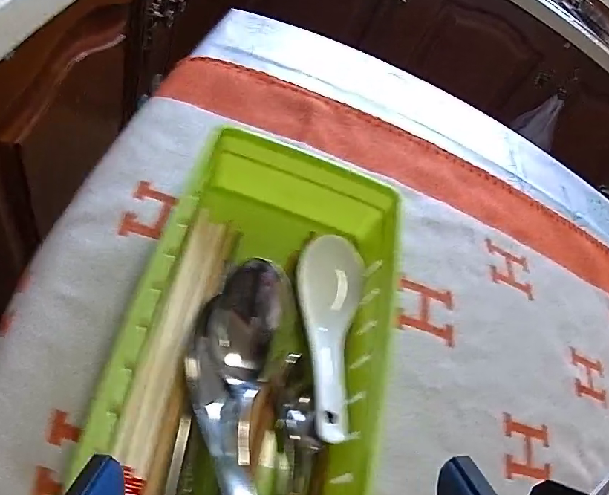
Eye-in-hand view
Need to know if the surface at <336, 103> is further from the camera than the surface at <541, 151>.
=> No.
Find the distance between the surface at <132, 325> and the camera. (Unit: centimetres) Tell me briefly.
=> About 18.0 cm.
What is the true 3D distance from the surface at <584, 474> to the surface at <327, 271> in centimetres? Tell me briefly.
=> Close to 24.5 cm.
Say how far the surface at <163, 48> is from the surface at <541, 151>. (Unit: centimetres) Answer in a sentence.
=> That's roughly 52.8 cm.
Checking: how far is the surface at <584, 474> from my camera right now in centimetres? Tell me briefly.
=> Close to 26.3 cm.
How far is the surface at <27, 369> from where the picture was taken in centimetres? Tell me briefly.
=> 18.6 cm, roughly.
depth from camera for the surface at <163, 48>
(Unit: centimetres) Answer in a sentence.
=> That's 60.2 cm.
How far does the surface at <327, 271> lie from the point of view of this shot in centimetres? Tell me briefly.
=> Maybe 25.6 cm.
